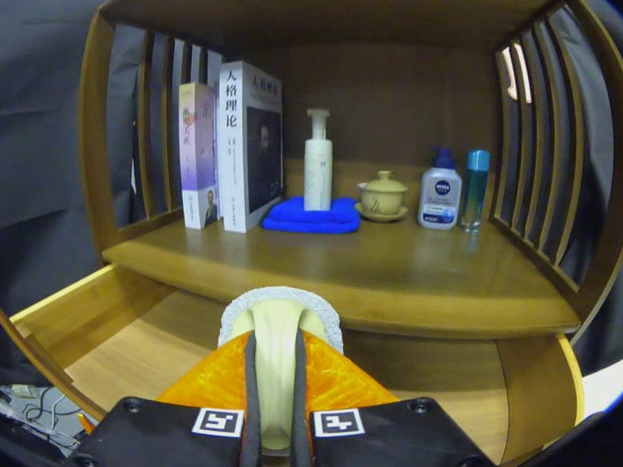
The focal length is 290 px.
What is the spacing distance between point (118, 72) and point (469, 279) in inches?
44.07

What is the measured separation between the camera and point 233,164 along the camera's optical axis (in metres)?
0.36

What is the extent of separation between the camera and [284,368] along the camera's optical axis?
11.0 cm

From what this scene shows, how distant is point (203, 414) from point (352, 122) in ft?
1.70

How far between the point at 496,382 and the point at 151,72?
24.85 inches

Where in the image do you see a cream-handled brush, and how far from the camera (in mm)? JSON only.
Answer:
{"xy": [280, 331], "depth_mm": 133}

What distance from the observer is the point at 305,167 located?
435mm

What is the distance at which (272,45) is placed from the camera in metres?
0.44

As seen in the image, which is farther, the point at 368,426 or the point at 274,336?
the point at 274,336

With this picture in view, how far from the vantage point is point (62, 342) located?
20.4cm

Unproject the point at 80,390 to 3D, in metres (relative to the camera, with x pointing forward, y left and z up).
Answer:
(0.181, 0.233, -0.197)

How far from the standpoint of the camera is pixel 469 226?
1.328ft

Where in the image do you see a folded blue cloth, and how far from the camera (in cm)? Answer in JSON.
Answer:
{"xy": [312, 215], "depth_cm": 39.2}

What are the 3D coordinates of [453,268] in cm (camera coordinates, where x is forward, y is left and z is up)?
(28.5, -15.5, -4.5)

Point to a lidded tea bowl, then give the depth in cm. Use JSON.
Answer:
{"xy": [383, 196], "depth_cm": 41.6}

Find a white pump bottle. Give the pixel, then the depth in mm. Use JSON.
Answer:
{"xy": [318, 159], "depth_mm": 419}

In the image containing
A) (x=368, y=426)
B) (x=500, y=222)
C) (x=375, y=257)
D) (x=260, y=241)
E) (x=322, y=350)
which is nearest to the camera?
(x=368, y=426)

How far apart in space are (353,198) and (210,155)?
0.27 meters

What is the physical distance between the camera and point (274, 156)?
45.2cm

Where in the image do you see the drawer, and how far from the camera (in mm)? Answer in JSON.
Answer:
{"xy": [126, 331], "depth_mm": 294}

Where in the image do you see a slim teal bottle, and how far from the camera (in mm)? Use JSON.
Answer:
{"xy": [475, 188], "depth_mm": 379}

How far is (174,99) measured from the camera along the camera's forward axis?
0.38 metres

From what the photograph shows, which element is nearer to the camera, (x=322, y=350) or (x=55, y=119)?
(x=322, y=350)
